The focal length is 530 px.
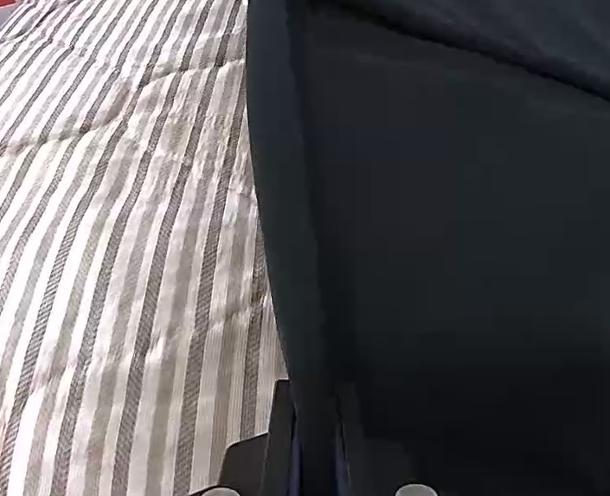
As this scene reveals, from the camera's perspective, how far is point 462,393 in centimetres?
14.2

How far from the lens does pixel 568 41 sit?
255mm

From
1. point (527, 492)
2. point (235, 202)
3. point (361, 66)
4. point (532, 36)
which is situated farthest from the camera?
point (532, 36)

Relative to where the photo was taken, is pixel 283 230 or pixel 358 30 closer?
pixel 283 230

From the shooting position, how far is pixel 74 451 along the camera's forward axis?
0.396 ft

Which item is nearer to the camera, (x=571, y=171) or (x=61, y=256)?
(x=61, y=256)

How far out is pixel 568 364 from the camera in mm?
153

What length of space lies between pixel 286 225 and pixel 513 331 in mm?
77

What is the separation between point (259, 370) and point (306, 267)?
0.104 feet

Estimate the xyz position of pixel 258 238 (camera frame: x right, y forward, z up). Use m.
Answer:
(-0.015, 0.174, 0.003)

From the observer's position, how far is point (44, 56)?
229 mm

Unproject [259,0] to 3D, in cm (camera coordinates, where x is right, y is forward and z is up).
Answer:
(-2.0, 21.1, 10.6)

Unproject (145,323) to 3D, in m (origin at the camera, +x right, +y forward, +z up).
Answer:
(-0.046, 0.148, -0.022)

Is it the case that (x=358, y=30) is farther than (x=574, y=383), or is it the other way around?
(x=358, y=30)

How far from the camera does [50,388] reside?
0.131 m

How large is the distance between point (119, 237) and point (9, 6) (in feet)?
1.380

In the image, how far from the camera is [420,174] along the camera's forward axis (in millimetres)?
187

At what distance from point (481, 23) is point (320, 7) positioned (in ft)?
0.270

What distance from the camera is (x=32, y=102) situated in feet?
0.674

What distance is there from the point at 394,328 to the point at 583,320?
0.070m

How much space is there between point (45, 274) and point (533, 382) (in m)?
0.153

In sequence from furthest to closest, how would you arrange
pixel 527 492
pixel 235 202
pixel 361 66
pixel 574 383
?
pixel 361 66 > pixel 235 202 > pixel 574 383 > pixel 527 492

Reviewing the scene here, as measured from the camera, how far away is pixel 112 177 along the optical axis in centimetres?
18.4
